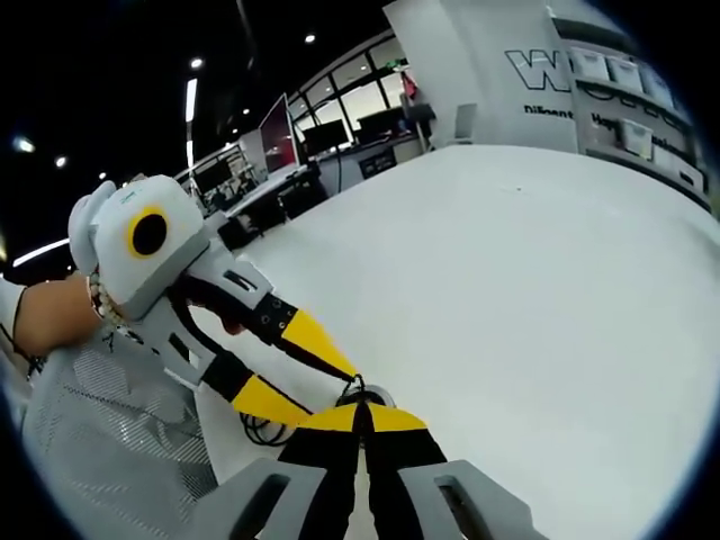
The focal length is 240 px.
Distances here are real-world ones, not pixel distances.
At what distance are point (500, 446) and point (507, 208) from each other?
31.3cm

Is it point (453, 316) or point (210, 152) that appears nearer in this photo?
point (453, 316)

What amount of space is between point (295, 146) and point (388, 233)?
1.399ft

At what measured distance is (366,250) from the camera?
323 millimetres

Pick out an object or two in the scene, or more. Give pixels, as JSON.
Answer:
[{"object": "thin black rubber ring", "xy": [354, 386]}]

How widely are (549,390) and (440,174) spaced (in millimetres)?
516

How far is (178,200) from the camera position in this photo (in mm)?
98

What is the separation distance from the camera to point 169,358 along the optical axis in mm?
96

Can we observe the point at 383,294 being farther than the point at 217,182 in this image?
No

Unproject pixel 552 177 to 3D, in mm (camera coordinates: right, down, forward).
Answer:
(390, -224, 336)

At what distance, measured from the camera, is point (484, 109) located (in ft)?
4.100

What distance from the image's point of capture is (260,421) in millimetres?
165

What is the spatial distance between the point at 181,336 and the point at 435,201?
39.7 centimetres

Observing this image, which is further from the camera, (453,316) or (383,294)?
(383,294)

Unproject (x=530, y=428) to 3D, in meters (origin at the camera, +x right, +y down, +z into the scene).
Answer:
(0.102, 0.087, 0.100)

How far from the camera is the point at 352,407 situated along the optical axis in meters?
0.098

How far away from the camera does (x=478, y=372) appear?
0.473 ft

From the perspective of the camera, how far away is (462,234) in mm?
277
